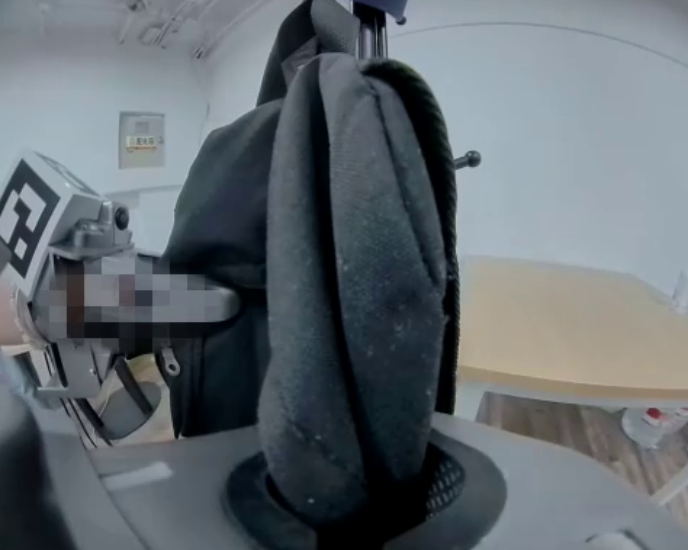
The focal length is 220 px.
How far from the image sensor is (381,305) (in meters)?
0.059

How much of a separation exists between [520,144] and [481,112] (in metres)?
0.260

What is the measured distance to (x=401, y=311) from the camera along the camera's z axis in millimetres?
59

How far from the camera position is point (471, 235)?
1070 millimetres

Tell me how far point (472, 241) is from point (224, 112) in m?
2.404

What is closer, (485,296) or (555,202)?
(485,296)

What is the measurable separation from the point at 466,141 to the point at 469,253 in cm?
60.5

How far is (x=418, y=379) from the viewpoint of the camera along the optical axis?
59 mm

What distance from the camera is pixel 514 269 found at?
0.760m

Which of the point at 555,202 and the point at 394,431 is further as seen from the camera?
the point at 555,202

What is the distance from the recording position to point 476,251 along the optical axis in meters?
1.073

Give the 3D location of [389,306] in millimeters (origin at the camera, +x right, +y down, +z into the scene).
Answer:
(13, 9, 59)

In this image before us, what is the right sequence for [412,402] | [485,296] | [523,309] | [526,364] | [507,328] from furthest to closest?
[485,296]
[523,309]
[507,328]
[526,364]
[412,402]

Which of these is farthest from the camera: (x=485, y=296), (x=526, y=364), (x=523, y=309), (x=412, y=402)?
(x=485, y=296)

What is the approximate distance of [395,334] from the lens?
0.192 feet

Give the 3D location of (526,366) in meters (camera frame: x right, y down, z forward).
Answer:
(0.294, 0.145, 0.264)

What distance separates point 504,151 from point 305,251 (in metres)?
1.305

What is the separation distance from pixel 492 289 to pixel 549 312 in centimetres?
19.7

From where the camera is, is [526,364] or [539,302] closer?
[526,364]

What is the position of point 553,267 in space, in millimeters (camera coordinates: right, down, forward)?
(973, -58, 759)

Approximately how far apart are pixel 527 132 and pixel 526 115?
9.5 centimetres

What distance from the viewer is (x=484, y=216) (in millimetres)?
1011

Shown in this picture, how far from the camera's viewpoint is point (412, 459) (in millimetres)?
58
